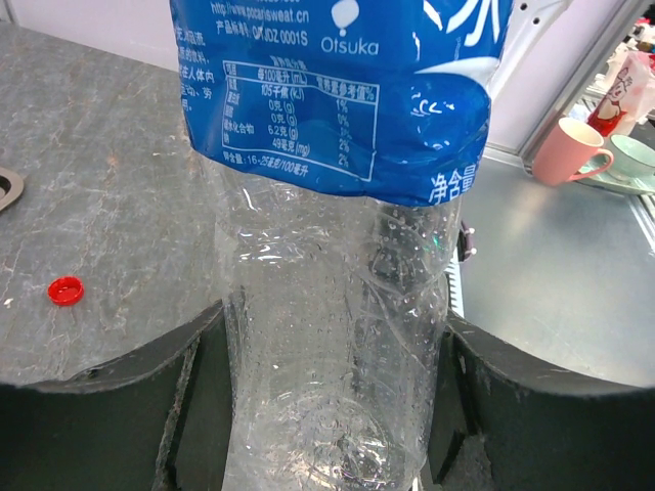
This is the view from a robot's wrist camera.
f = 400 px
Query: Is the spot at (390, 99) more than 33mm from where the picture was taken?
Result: Yes.
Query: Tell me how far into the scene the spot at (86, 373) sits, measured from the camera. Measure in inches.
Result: 3.0
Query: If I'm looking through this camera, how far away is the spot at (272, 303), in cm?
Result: 10.2
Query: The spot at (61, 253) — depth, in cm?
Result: 43.5
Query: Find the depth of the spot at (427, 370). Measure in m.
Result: 0.107
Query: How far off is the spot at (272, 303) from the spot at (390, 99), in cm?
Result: 5.8
